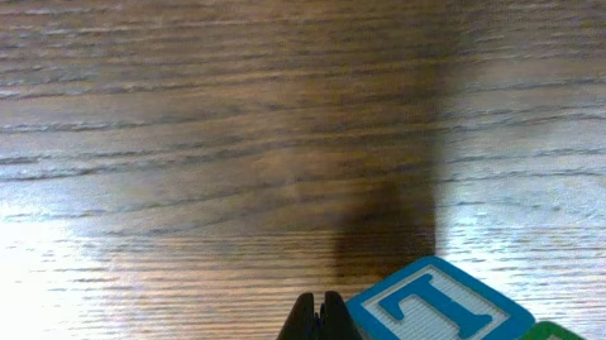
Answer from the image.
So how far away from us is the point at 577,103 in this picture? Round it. About 9 centimetres from the camera.
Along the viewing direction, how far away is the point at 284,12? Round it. Around 8 centimetres.
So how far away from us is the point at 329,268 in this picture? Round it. The point at 329,268 sits about 11 centimetres away.
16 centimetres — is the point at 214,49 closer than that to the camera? Yes
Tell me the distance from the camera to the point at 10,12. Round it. Depth: 8 centimetres.
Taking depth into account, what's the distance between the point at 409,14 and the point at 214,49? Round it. Around 4 centimetres.
